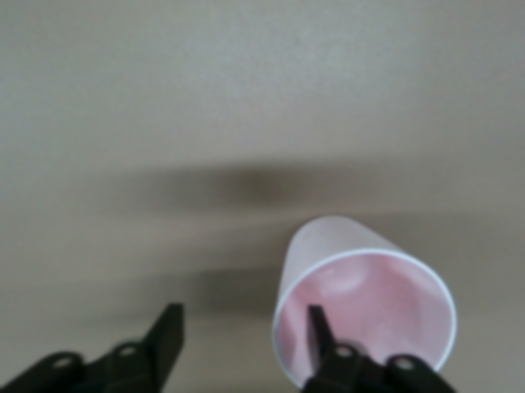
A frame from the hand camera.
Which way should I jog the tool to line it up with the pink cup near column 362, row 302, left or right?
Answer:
Right.
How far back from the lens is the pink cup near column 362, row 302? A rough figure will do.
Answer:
About 8 inches.
